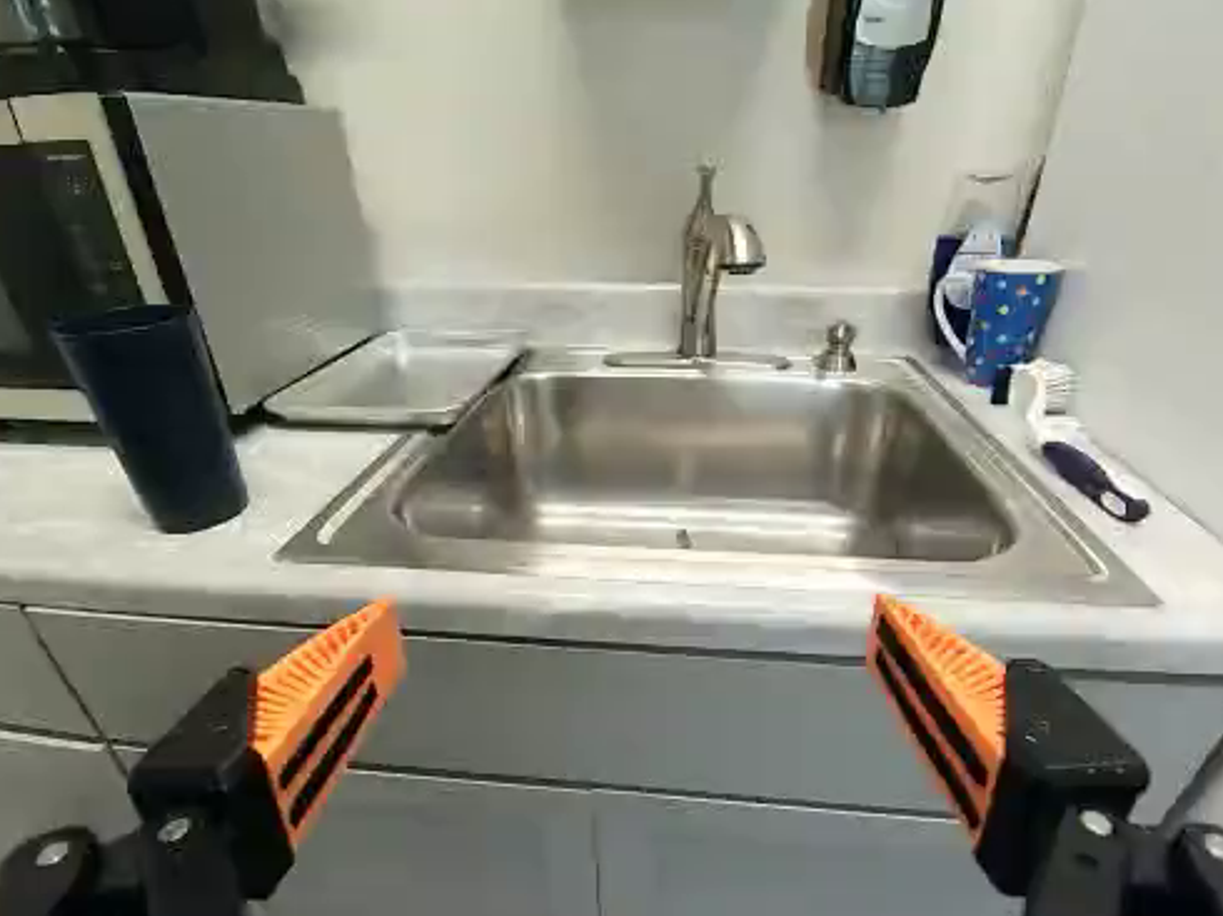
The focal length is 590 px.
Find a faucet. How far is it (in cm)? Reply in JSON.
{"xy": [720, 240], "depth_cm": 56.8}
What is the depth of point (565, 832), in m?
0.488
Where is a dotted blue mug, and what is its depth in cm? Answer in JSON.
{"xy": [1014, 293], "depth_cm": 63.3}
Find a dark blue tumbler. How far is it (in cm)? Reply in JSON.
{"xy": [138, 360], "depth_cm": 38.6}
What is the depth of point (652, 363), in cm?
78.0
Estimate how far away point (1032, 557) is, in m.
0.409
